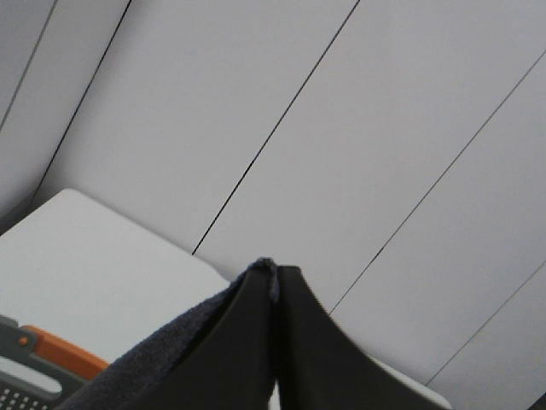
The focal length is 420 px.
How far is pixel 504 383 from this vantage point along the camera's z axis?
129.7 centimetres

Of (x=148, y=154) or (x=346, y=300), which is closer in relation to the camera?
(x=148, y=154)

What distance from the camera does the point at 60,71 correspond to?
2.580 ft

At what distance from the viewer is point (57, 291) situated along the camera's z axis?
74.5cm

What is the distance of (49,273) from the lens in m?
0.768

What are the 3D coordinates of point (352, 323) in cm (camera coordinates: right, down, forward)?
(23.0, 38.6, 119.5)

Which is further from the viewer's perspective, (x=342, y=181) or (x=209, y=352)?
(x=342, y=181)

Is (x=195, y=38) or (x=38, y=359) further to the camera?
(x=195, y=38)

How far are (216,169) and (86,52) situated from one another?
368 millimetres

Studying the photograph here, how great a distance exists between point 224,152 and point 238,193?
0.109 metres

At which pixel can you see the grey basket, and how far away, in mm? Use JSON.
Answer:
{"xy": [50, 355], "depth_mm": 429}

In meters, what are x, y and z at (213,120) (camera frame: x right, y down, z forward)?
(-0.134, -0.152, 0.976)

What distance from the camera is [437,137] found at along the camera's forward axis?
1002mm

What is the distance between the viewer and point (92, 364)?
432 millimetres

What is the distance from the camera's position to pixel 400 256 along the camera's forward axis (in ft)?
3.673

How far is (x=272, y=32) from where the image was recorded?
90.9cm

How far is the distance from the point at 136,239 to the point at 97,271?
0.171 m

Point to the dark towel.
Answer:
(163,359)

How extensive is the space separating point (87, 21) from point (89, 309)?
20.45 inches
